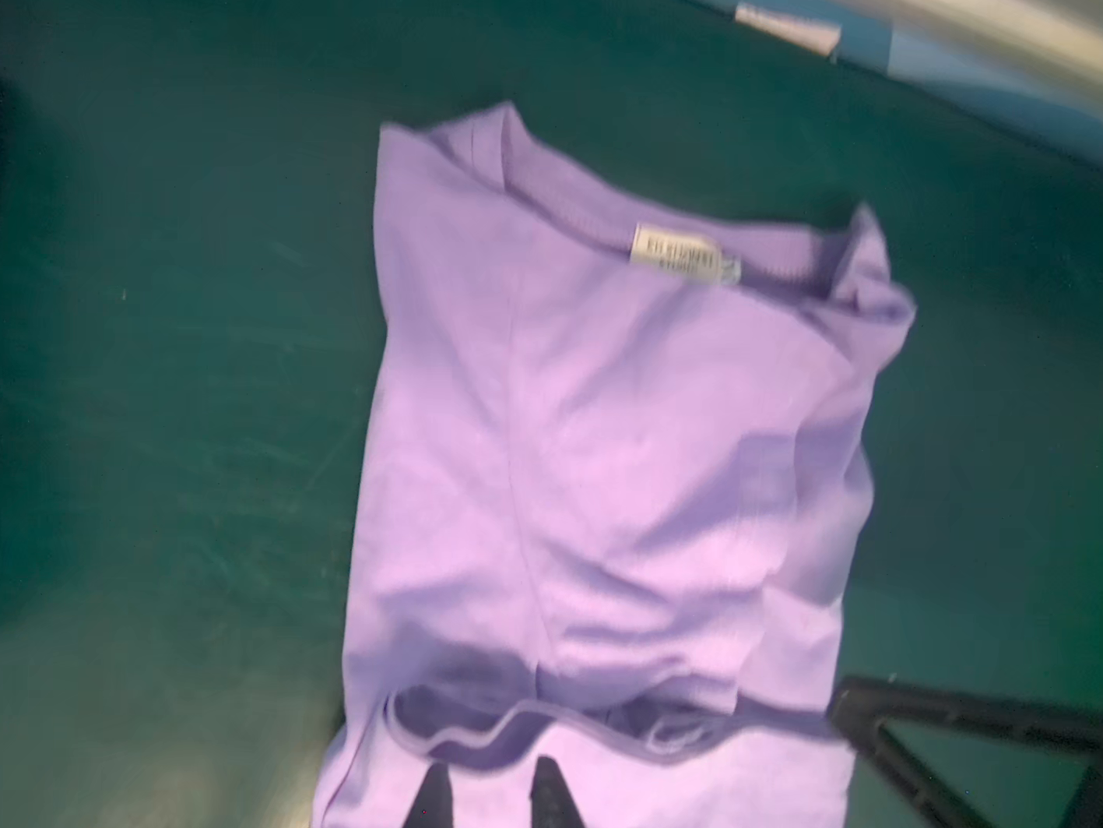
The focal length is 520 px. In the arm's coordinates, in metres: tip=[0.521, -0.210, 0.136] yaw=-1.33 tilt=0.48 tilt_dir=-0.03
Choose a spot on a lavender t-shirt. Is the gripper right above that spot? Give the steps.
Lavender t-shirt: pixel (612, 510)
Where the gripper would land: (452, 586)
Error right in the picture ≈ 0.066 m
Error up in the picture ≈ 0.025 m
Picture right, in the arm's axes = (cos(yaw), sin(yaw)) = (cos(-1.33), sin(-1.33)) = (0.238, -0.971)
Picture up, in the arm's axes = (-sin(yaw), cos(yaw)) = (0.971, 0.238)
Move = error right × picture right + error up × picture up = 0.066 × (0.238, -0.971) + 0.025 × (0.971, 0.238) = (0.040, -0.058) m
Target = tip + move = (0.521, -0.210) + (0.040, -0.058) = (0.561, -0.268) m
Length of the move = √(0.040² + (-0.058)²) = 0.070 m
Lined up (within 0.02 m)? 0.070 ≥ 0.02, so no
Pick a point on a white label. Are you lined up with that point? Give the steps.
White label: pixel (685, 254)
Where the gripper would land: (452, 586)
Error right in the picture ≈ 0.098 m
Error up in the picture ≈ 0.125 m
Picture right, in the arm's axes = (cos(yaw), sin(yaw)) = (cos(-1.33), sin(-1.33)) = (0.238, -0.971)
Picture up, in the arm's axes = (-sin(yaw), cos(yaw)) = (0.971, 0.238)
Move = error right × picture right + error up × picture up = 0.098 × (0.238, -0.971) + 0.125 × (0.971, 0.238) = (0.145, -0.065) m
Target = tip + move = (0.521, -0.210) + (0.145, -0.065) = (0.666, -0.275) m
Length of the move = √(0.145² + (-0.065)²) = 0.159 m
Lined up (within 0.02 m)? 0.159 ≥ 0.02, so no
